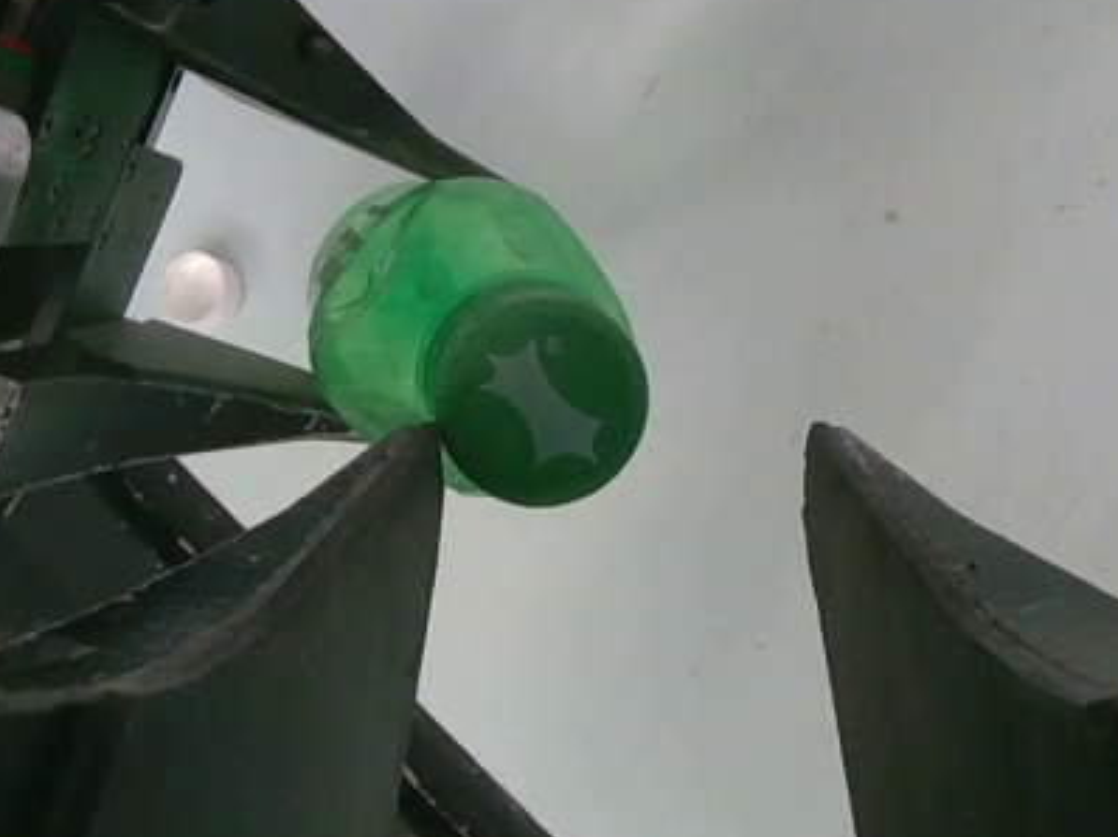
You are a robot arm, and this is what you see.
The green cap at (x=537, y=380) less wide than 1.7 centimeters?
No

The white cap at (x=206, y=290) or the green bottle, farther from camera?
white cap

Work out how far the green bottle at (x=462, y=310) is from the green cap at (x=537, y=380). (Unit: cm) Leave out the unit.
1.7

